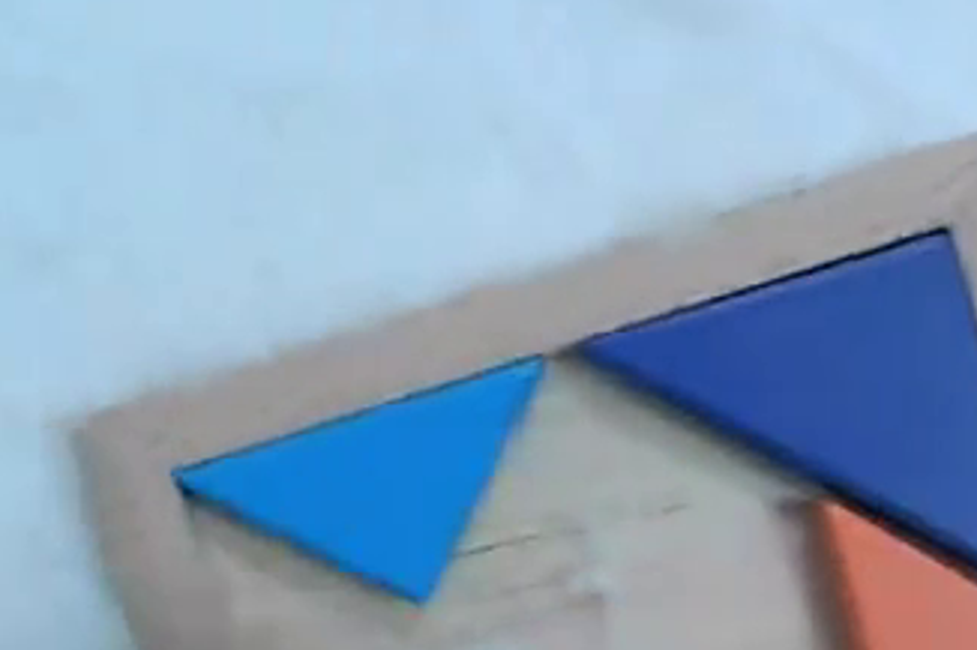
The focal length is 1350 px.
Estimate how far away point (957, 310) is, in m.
0.17
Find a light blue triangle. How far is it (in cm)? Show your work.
Location: (376, 477)
Opposite edges: (356, 412), (418, 599)
Size in the image = sqrt((418 - 356)**2 + (599 - 412)**2) = 197 px
True size ~ 2.4 cm
Distance from the camera = focal length * true size / size in the image = 1350 * 2.4 / 197 = 16.4 cm
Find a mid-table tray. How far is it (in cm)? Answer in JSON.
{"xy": [657, 630], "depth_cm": 17.3}
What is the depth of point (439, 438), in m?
0.17
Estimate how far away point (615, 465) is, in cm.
17.3
